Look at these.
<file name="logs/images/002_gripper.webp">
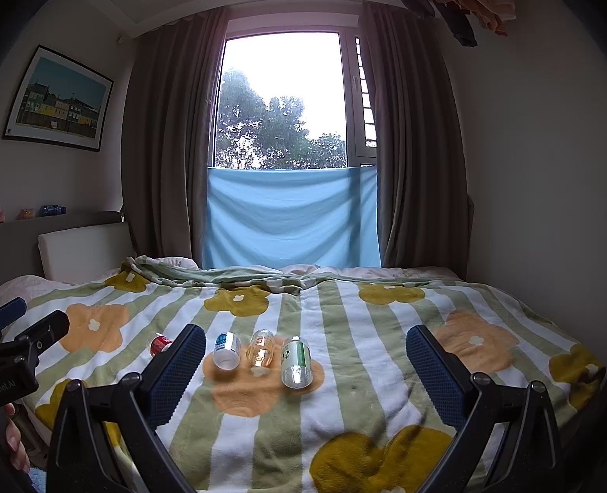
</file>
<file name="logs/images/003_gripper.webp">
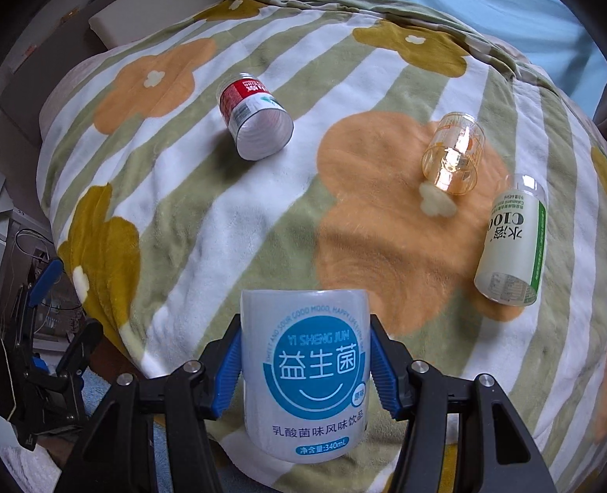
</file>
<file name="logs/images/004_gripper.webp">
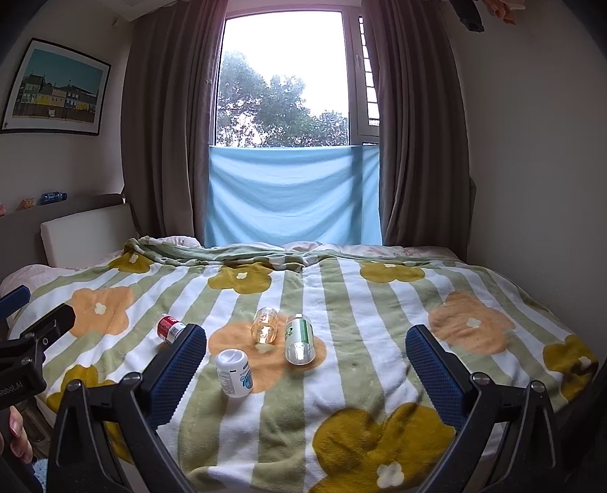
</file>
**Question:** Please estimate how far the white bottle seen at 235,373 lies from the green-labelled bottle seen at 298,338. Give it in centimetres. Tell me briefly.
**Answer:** ~14.7 centimeters

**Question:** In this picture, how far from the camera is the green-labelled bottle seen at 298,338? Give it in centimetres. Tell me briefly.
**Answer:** Approximately 44.9 centimeters.

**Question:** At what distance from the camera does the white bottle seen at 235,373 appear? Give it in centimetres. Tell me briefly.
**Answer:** About 35.5 centimeters from the camera.

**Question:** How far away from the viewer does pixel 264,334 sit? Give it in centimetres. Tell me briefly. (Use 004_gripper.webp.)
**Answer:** The depth is 55.7 centimeters.

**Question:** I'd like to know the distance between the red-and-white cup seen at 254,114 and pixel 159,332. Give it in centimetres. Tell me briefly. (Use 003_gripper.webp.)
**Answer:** 23.5 centimeters or so.

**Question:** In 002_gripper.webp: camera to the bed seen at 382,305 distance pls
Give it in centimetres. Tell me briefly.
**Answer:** The depth is 74.0 centimeters.

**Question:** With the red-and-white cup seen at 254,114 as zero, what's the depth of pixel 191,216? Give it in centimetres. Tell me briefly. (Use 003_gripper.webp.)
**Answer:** Around 3.4 centimeters deeper.

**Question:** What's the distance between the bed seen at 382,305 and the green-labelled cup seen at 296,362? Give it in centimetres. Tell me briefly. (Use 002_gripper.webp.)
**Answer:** It comes to 42.1 centimeters.

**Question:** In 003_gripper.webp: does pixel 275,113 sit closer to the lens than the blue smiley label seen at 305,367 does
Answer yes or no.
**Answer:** No

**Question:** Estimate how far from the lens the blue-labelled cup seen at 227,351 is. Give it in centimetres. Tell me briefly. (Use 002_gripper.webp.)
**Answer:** It's 47.2 centimeters away.

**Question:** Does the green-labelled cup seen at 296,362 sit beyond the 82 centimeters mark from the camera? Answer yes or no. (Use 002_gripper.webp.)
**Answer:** No

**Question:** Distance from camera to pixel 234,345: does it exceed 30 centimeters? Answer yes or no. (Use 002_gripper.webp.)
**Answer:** Yes

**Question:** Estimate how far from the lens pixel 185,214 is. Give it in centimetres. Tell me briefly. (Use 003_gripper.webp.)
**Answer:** Pixel 185,214 sits about 23.5 centimeters away.

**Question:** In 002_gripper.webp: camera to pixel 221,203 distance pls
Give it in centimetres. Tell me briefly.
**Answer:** About 141.5 centimeters from the camera.

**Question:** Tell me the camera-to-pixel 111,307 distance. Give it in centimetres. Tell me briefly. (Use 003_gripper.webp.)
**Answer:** Its depth is about 20.8 centimeters.

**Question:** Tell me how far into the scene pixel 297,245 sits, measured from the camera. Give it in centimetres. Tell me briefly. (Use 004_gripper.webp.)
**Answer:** I'd estimate 124.1 centimeters.

